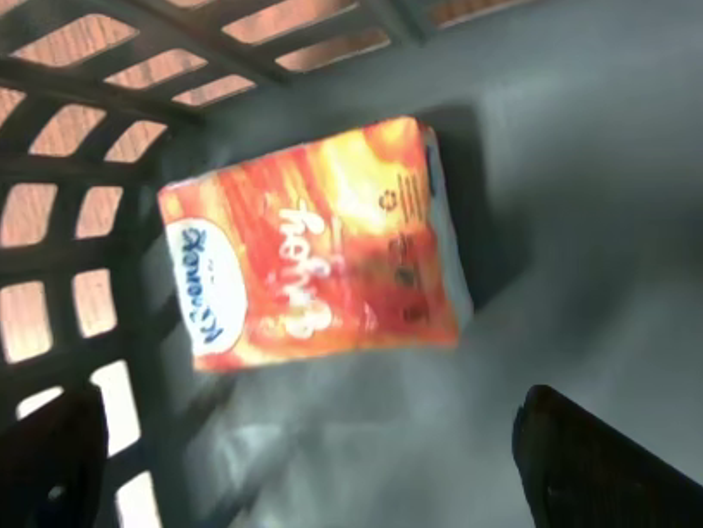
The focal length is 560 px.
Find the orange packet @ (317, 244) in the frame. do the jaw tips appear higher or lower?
Lower.
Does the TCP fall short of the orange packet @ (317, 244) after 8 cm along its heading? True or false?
False.
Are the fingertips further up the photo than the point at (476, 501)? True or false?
True.
